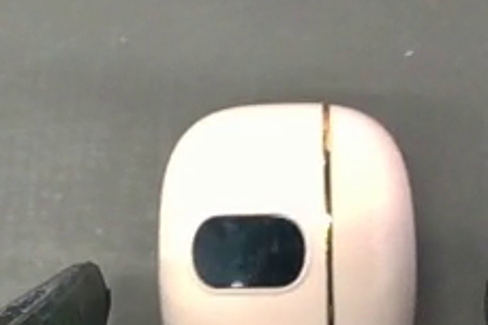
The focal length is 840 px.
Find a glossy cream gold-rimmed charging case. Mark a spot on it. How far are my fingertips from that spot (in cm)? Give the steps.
Where the fingertips would meet: at (295, 289), depth ~ 14.9 cm
Glossy cream gold-rimmed charging case: at (285, 199), depth ~ 13.9 cm
Forward = object depth - fingertip depth = 13.9 - 14.9 = -1.0 cm
Right of the fingertips ~ -0.1 cm
Down from the fingertips ~ -1.6 cm
Straight-line distance = sqrt(forward**2 + right**2 + down**2) = sqrt((-1.0)**2 + (-0.1)**2 + (-1.6)**2) = 1.9 cm
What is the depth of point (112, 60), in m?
0.168
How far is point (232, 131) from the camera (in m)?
0.144
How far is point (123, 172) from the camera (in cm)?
16.5
